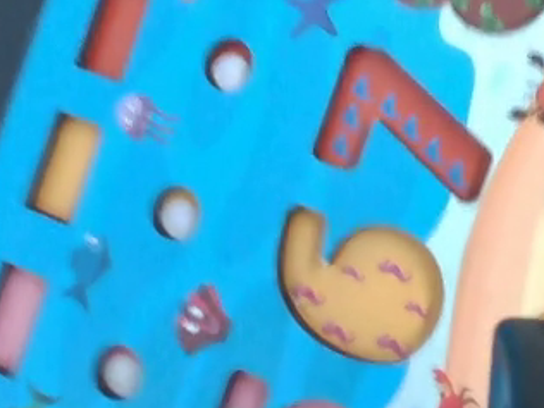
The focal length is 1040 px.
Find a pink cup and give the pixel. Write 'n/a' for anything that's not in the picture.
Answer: n/a
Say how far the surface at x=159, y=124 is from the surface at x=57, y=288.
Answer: 0.05m
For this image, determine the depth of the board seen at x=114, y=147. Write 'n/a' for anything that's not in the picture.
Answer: 0.25m
